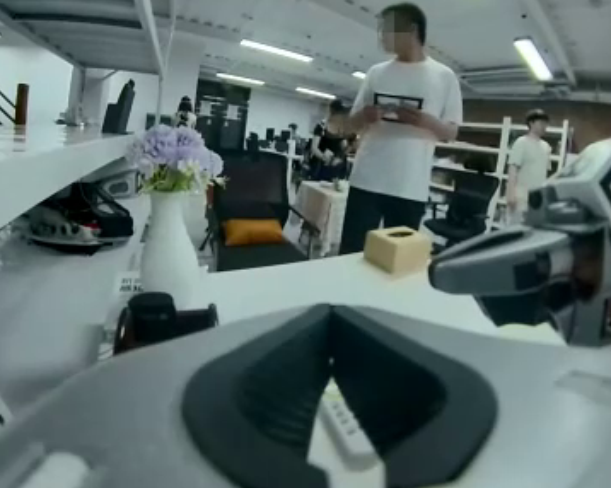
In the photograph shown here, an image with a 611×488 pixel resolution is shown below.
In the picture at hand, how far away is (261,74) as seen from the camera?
4.05 meters

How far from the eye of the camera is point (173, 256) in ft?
1.32

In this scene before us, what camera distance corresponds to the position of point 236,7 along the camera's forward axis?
2476 millimetres

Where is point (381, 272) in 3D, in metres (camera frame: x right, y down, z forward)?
(0.200, 0.079, 0.682)

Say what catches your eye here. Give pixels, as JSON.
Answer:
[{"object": "white remote", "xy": [343, 422]}]

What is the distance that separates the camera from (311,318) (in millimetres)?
105

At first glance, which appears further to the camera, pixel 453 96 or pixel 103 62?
pixel 103 62

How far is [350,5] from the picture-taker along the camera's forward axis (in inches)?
85.14

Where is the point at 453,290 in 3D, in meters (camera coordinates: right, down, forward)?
(0.105, 0.038, 0.173)

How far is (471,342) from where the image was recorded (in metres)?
0.07

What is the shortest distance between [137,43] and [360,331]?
4.353 ft

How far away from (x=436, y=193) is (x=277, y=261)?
3.98 meters

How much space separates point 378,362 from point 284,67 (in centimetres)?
513.8

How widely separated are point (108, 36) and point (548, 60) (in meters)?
4.72

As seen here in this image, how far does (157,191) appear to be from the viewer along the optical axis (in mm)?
360

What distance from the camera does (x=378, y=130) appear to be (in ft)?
3.37

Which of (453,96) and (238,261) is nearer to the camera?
(453,96)

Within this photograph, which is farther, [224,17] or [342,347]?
[224,17]
